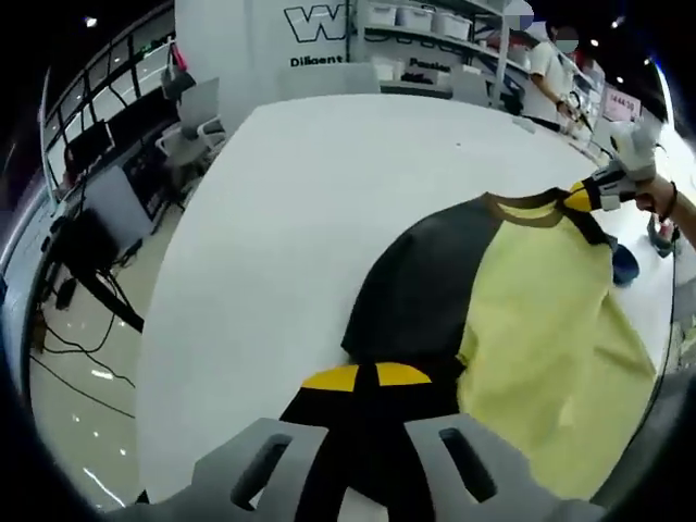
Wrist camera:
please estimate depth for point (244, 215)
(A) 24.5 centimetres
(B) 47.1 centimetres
A
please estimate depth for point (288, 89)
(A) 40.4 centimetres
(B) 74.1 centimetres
B
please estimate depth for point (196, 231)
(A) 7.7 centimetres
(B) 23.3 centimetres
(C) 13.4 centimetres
B
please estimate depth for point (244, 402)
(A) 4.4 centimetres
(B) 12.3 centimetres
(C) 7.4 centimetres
B
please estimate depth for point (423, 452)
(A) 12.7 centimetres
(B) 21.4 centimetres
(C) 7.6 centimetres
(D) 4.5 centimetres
D
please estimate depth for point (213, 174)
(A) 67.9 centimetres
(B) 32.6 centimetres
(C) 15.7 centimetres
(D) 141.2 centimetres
B
